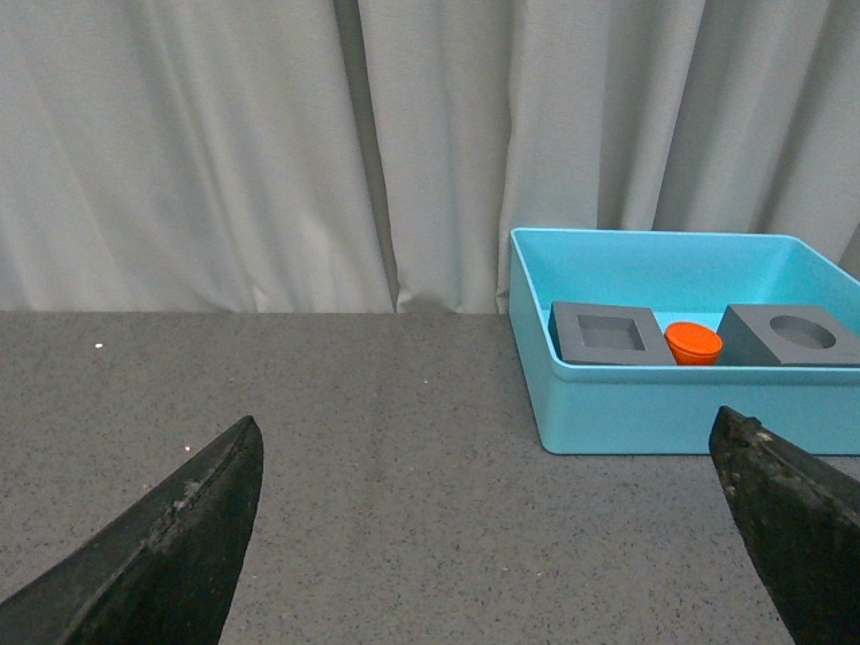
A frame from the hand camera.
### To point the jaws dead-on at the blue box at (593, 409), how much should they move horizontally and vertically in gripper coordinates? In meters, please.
Right 0.117 m / down 0.193 m

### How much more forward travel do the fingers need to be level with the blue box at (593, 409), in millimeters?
249 mm

